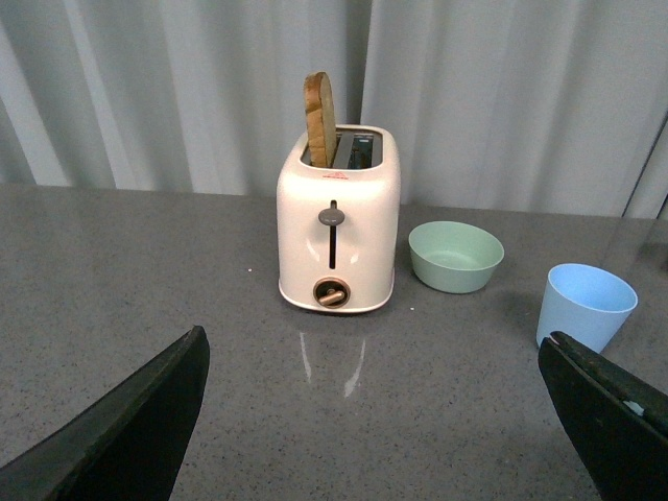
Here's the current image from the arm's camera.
Q: Compared with the toaster, does the blue cup have more room between it and the photo's bottom edge?
A: no
Q: Starting at the toaster in the picture, which direction, left or right, leads horizontally to the blue cup?
A: right
Q: Scanning this image right to left, as in Arabic, would you reach the blue cup after or before the centre?
A: before
